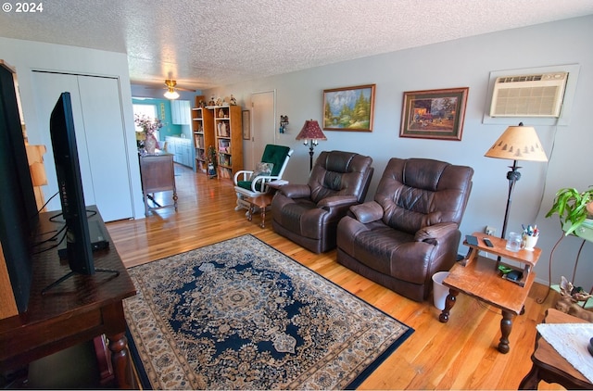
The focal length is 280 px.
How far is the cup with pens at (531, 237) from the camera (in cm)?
201.0
